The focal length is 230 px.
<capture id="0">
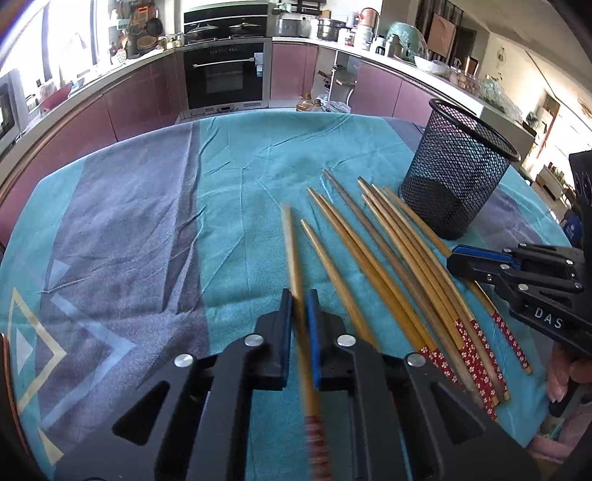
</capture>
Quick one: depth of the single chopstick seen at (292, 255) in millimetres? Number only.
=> 146
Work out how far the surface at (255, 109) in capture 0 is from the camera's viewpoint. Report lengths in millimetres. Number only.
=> 2043
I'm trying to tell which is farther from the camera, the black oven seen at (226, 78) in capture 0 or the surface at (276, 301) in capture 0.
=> black oven seen at (226, 78) in capture 0
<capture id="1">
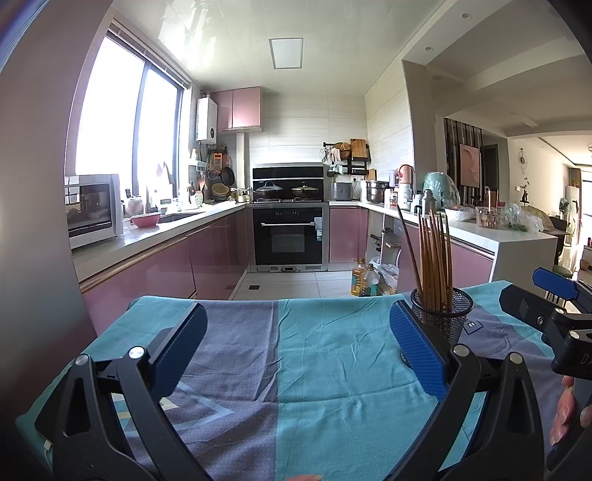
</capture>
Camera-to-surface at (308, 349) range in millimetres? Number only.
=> 306
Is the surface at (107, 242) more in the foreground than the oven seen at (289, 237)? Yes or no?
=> yes
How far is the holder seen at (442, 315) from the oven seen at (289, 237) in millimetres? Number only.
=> 2304
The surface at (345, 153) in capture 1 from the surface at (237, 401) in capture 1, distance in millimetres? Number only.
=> 2947
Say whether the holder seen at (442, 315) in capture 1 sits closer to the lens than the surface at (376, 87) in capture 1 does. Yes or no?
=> yes
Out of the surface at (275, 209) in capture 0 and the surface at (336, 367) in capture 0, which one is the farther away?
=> surface at (275, 209) in capture 0
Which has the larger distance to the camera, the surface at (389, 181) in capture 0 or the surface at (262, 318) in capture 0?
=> surface at (389, 181) in capture 0
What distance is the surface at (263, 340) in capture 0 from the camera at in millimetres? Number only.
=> 78
